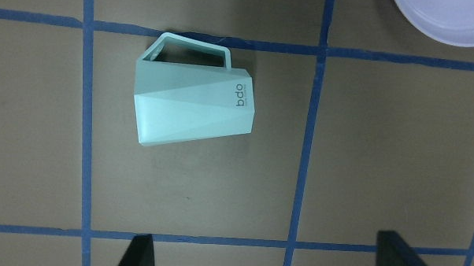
**Question:** What's the forward offset of the cup at x=194, y=105 from the fingertips along the tool axis (cm)? Tell me briefly.
**Answer:** Approx. 16.6 centimetres.

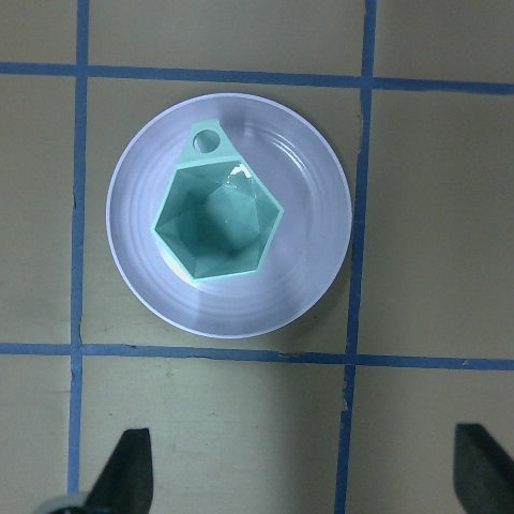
**Question:** What's the forward offset of the cup at x=215, y=225 from the fingertips along the tool axis (cm)? Tell me briefly.
**Answer:** Approx. 27.5 centimetres.

